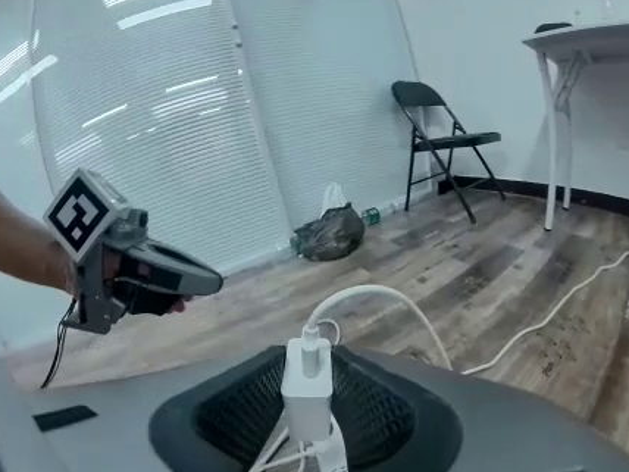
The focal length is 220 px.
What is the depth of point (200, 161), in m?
0.993
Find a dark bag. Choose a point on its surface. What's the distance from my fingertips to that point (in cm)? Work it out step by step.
Where the fingertips would meet: pixel (295, 343), depth ≈ 10.7 cm
Dark bag: pixel (328, 240), depth ≈ 99.8 cm
Forward = object depth - fingertip depth = 99.8 - 10.7 = 89.1 cm
Right of the fingertips ≈ 9.3 cm
Down from the fingertips ≈ -4.3 cm
Distance = √(forward² + right² + down²) = √(89.1² + 9.3² + (-4.3)²) = 89.7 cm
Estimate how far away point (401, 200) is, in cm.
142.5
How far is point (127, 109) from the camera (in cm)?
80.1
